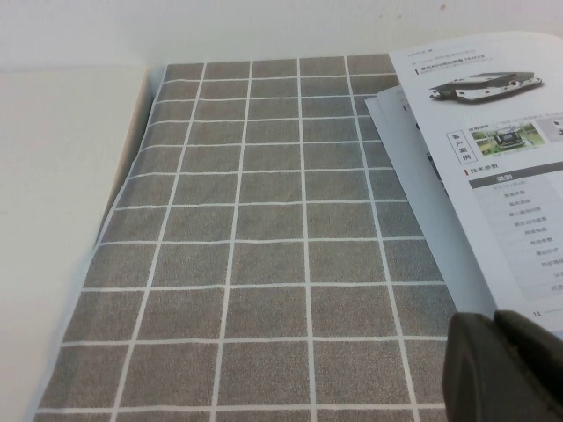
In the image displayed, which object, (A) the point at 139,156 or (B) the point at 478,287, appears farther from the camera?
(A) the point at 139,156

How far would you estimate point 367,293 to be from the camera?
0.993ft

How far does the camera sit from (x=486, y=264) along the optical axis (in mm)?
296

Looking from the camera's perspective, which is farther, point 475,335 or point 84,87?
point 84,87

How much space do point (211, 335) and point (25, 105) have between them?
1.111ft

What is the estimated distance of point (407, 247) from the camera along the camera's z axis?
329mm

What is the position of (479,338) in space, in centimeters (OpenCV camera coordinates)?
(3.6, 2.2, 9.6)

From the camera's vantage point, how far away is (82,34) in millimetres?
529

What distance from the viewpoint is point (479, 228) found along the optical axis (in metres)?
0.312

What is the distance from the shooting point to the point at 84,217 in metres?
0.372

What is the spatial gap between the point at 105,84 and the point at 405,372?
0.406 metres

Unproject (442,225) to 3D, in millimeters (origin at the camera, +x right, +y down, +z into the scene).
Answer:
(105, 5, 341)

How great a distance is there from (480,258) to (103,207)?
0.252 m

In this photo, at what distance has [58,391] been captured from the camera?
270 millimetres

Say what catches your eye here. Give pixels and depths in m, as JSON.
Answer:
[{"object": "bare cream tabletop", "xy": [53, 221], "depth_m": 0.371}]

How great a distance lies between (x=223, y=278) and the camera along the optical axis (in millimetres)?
319

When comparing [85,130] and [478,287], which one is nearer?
[478,287]

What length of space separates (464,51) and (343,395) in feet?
1.054
